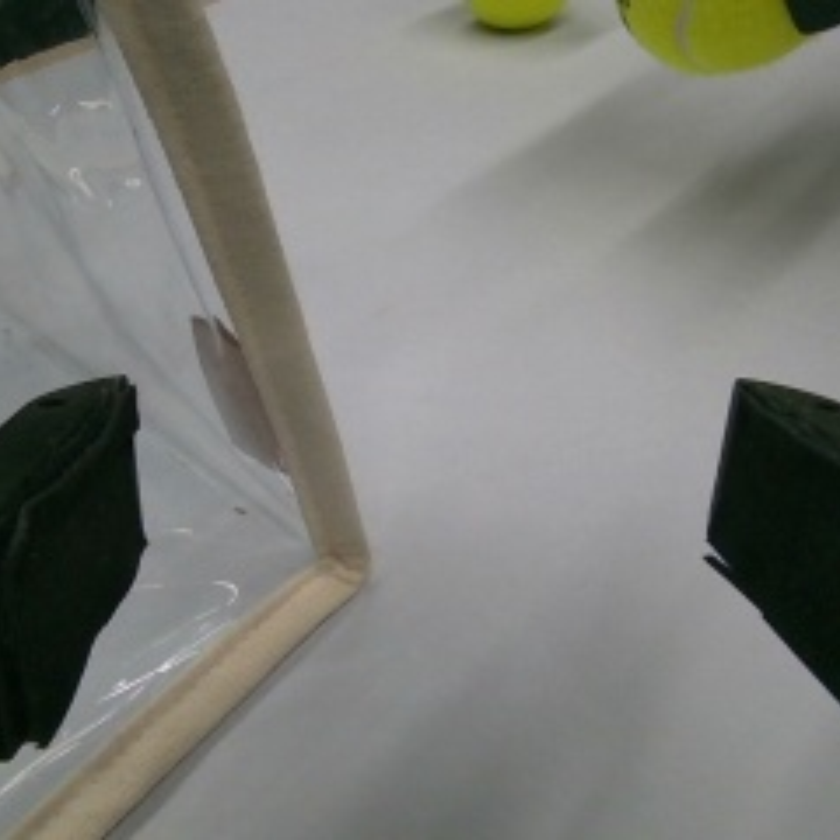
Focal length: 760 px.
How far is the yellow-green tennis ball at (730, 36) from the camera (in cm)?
20.0
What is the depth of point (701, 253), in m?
0.241
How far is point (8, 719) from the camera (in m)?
0.072
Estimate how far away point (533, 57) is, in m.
0.371
